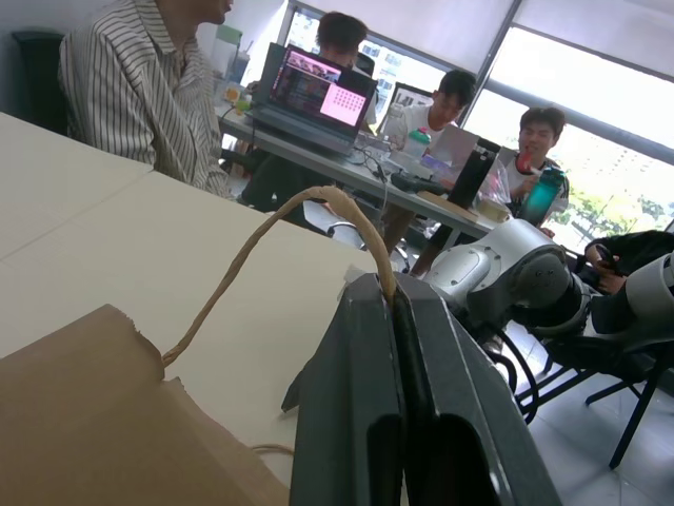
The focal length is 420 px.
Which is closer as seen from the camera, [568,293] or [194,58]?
[568,293]

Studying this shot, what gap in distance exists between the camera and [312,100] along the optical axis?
1.06 m

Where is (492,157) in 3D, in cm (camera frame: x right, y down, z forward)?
(39.9, -25.0, 102.8)

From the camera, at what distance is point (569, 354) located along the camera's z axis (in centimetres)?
39.0

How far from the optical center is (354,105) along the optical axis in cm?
107.0

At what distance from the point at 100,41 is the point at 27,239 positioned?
54.4 cm

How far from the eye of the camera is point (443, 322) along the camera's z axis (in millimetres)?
71

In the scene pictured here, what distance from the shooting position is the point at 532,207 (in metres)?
1.06

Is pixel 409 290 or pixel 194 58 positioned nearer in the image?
pixel 409 290

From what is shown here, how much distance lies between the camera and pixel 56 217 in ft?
1.51

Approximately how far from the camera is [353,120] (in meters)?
1.08

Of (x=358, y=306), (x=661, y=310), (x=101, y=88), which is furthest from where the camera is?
(x=101, y=88)

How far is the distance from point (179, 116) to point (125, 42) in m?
0.17

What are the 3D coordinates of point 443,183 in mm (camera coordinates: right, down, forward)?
(299, -199, 1114)

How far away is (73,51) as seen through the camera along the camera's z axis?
795 mm

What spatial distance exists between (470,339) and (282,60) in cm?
109.6

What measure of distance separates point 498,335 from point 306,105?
0.87 metres

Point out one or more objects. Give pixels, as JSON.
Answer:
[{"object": "handle", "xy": [250, 245]}]
